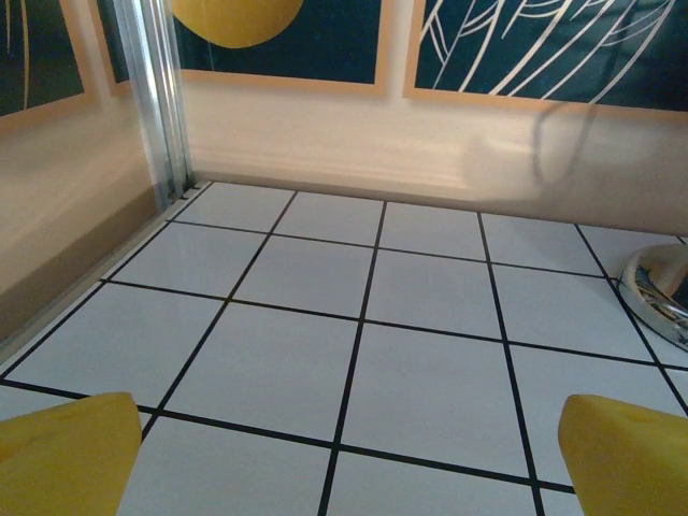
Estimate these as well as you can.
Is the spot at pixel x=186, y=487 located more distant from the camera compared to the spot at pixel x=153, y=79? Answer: No.
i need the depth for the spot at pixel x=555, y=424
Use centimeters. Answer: 23.7
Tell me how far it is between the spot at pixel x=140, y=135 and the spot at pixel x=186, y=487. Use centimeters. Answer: 39.5
